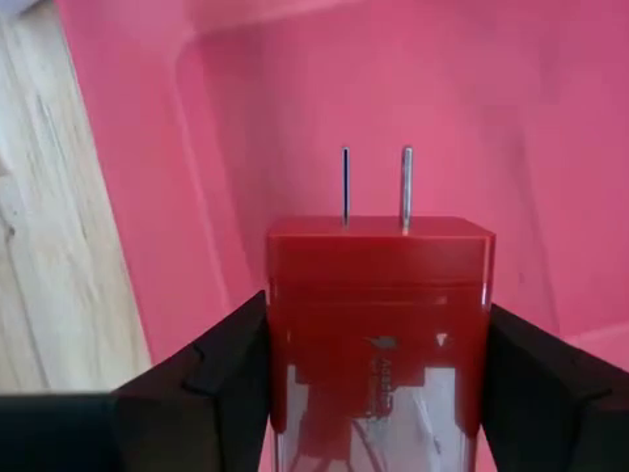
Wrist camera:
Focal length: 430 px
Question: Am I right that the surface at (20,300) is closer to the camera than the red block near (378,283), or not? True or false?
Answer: False.

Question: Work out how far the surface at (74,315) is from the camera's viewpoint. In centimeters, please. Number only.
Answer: 18.6

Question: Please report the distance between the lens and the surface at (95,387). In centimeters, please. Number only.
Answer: 18.8

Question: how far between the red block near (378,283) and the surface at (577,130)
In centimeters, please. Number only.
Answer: 15.2

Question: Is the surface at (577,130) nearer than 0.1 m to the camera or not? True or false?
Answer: False.

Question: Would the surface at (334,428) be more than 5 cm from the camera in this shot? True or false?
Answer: True.

